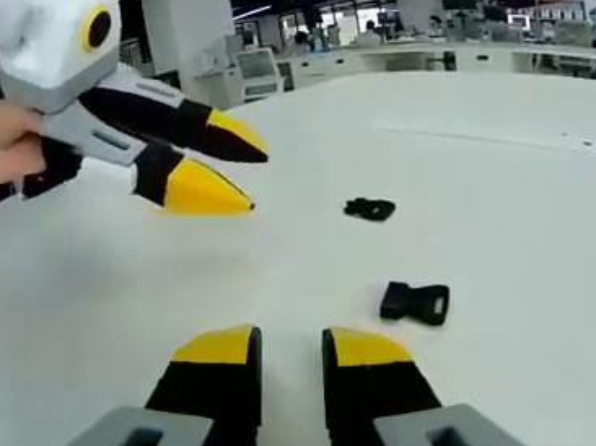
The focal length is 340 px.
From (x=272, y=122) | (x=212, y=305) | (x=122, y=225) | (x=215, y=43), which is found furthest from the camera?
(x=215, y=43)

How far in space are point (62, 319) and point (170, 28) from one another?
506.9 cm

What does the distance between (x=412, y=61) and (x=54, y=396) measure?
3214 mm

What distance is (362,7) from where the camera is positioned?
468.8cm

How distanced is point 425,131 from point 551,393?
32.4 cm

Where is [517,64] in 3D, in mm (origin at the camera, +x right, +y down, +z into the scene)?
(1496, -1024, 1791)

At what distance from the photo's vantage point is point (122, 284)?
7.58 inches

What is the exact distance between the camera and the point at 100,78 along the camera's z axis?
0.600 ft

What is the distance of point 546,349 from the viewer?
0.329 ft

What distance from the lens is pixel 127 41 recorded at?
4494 mm

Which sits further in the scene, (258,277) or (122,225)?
(122,225)

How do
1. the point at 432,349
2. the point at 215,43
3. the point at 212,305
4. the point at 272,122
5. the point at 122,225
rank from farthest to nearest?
the point at 215,43, the point at 272,122, the point at 122,225, the point at 212,305, the point at 432,349

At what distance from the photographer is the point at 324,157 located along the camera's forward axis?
13.28 inches

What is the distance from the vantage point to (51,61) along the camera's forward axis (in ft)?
0.42

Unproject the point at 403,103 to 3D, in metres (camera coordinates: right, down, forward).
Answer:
(0.171, -0.190, 0.511)

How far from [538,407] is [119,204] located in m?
0.36

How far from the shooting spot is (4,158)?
16.3cm

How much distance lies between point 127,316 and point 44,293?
0.294 ft

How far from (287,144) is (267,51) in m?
3.06

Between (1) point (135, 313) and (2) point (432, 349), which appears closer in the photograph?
(2) point (432, 349)

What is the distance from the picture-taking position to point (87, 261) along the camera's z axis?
22.3cm

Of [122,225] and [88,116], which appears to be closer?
[88,116]

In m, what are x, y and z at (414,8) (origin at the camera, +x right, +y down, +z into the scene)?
(1.863, -3.316, 4.408)
